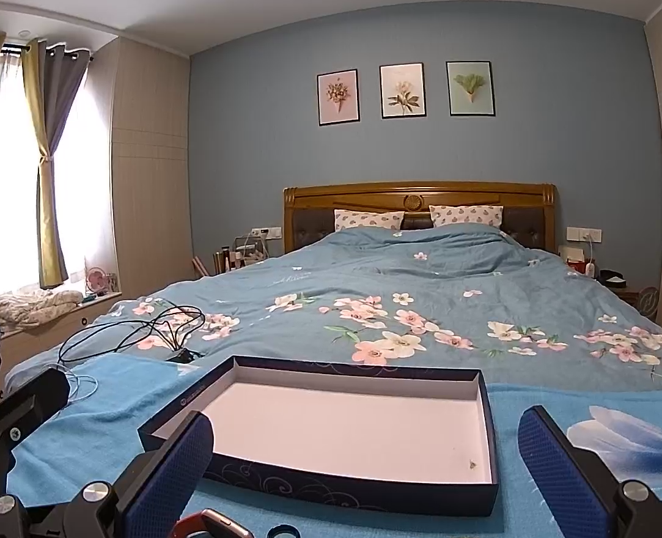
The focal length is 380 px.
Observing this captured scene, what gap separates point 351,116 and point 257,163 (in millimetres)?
785

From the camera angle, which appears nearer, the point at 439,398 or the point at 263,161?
the point at 439,398

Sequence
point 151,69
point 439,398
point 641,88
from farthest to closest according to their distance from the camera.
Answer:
1. point 151,69
2. point 641,88
3. point 439,398

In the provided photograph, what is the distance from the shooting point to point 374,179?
8.038 feet

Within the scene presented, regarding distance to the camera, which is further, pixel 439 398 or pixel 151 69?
pixel 151 69

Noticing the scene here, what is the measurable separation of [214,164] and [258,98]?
0.630 metres

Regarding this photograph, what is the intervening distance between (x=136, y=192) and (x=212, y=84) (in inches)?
43.41

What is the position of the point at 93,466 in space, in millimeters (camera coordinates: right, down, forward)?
(-229, 174, 265)

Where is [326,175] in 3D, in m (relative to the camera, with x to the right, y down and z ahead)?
(-0.040, -0.654, 2.566)

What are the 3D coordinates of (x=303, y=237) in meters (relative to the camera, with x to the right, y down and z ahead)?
(-0.188, -0.215, 2.562)

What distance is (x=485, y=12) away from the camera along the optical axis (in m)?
1.985

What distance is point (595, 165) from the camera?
6.269 ft

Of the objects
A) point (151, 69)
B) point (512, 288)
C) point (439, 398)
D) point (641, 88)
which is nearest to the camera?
point (439, 398)

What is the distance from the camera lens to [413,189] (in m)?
2.307

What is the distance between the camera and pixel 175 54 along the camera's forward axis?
263.1 cm

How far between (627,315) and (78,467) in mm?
1247

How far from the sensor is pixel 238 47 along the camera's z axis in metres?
2.654

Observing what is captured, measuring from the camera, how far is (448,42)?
211.9 centimetres

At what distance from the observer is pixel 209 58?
2753 mm

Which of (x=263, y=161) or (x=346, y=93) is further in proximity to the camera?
(x=263, y=161)

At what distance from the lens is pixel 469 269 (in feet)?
5.353

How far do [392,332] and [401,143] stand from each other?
6.257 ft

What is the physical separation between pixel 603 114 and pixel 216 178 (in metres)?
2.886
